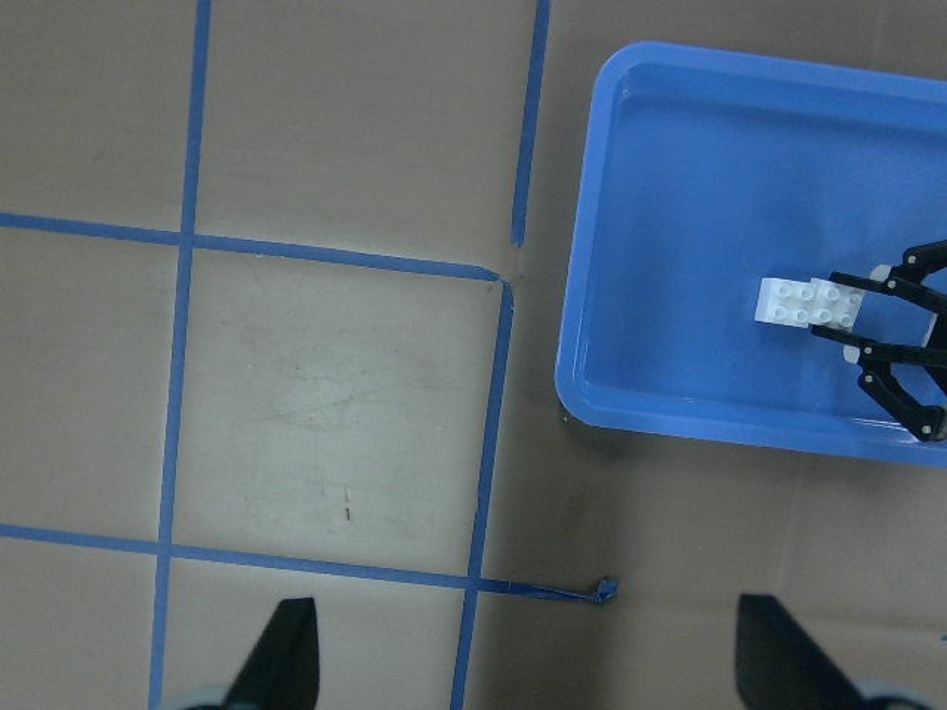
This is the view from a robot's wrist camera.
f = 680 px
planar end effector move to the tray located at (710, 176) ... Right 16 cm and up 15 cm
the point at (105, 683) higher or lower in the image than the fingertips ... Lower
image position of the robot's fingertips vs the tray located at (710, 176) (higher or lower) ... Lower
